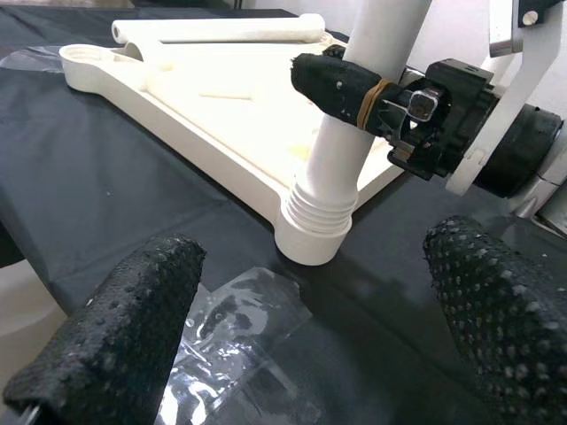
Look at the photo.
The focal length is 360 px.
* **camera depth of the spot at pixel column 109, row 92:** 39 cm.
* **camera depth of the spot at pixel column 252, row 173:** 31 cm.
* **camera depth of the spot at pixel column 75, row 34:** 59 cm.
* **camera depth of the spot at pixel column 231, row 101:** 44 cm.
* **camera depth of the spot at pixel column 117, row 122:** 38 cm.
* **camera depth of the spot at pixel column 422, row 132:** 18 cm.
